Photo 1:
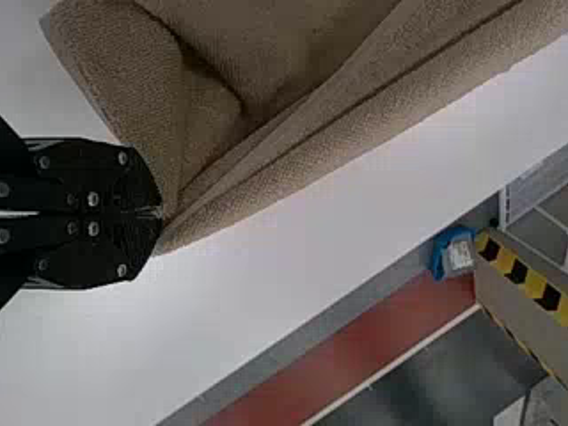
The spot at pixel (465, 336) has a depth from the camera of three hundred eleven centimetres.
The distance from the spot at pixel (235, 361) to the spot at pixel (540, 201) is two hundred twenty-six centimetres.
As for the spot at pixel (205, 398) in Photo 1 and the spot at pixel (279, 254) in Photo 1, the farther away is the spot at pixel (205, 398) in Photo 1.
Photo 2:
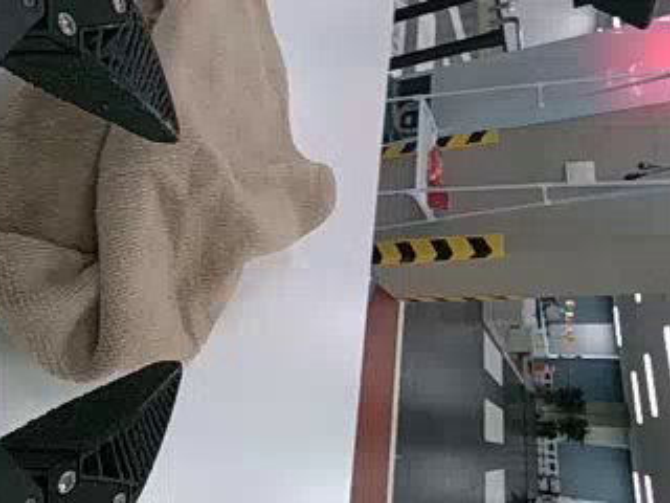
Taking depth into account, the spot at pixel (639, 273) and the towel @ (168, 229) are two hundred fifty-four centimetres apart.
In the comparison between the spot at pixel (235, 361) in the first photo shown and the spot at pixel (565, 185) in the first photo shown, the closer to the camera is the spot at pixel (235, 361) in the first photo shown.
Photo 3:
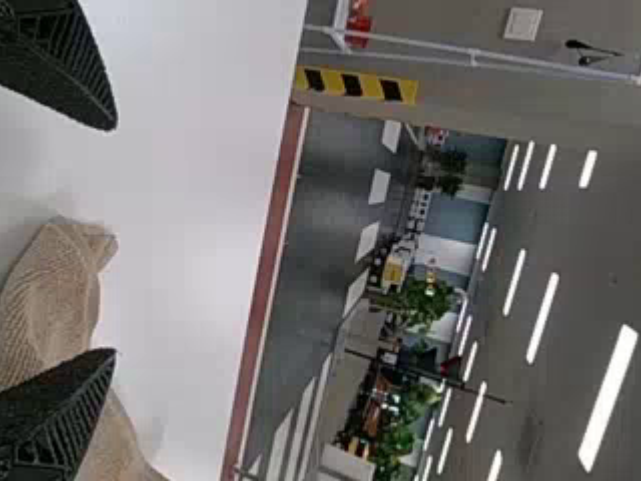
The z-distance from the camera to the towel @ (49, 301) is twenty-four centimetres.
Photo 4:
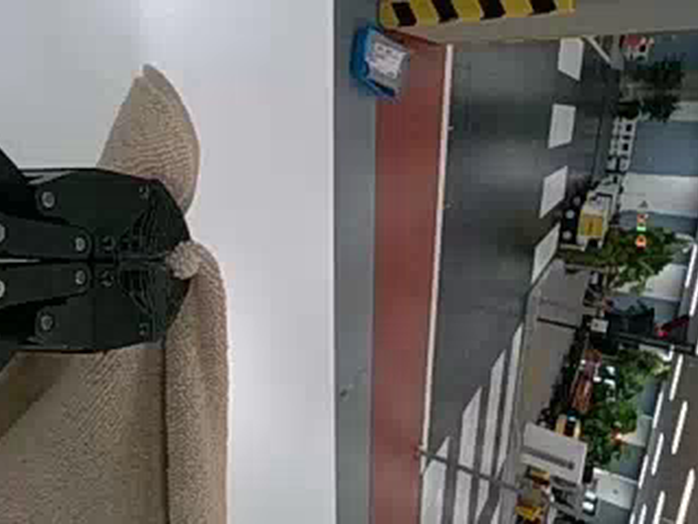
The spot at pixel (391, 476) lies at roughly three hundred fifteen centimetres from the camera.
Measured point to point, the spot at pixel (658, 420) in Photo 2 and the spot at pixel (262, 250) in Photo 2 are one thousand sixty-two centimetres apart.
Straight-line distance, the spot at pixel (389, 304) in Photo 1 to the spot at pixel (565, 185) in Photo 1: one hundred twenty-two centimetres.
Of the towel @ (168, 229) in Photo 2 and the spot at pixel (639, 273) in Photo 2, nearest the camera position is the towel @ (168, 229) in Photo 2.
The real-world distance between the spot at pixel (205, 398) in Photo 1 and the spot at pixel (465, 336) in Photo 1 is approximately two hundred nineteen centimetres.
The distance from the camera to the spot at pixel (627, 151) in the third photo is two hundred thirty-two centimetres.
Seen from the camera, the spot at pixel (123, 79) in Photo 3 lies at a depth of twenty-eight centimetres.
